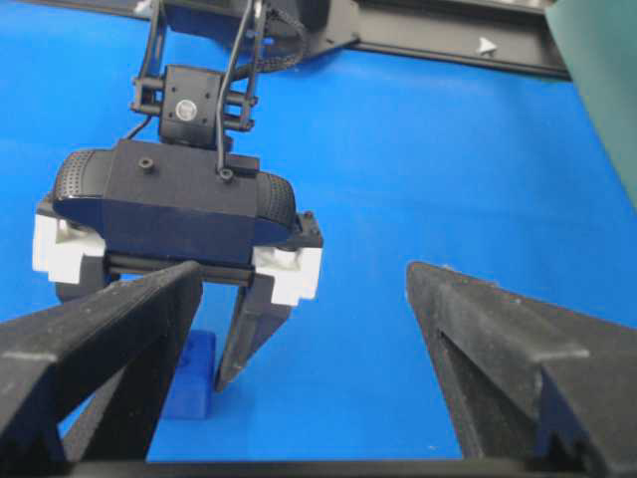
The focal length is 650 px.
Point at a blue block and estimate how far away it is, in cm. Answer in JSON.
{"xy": [189, 398], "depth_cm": 38.5}
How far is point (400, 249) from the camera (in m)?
0.532
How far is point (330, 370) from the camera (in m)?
0.440
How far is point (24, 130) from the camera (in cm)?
54.6
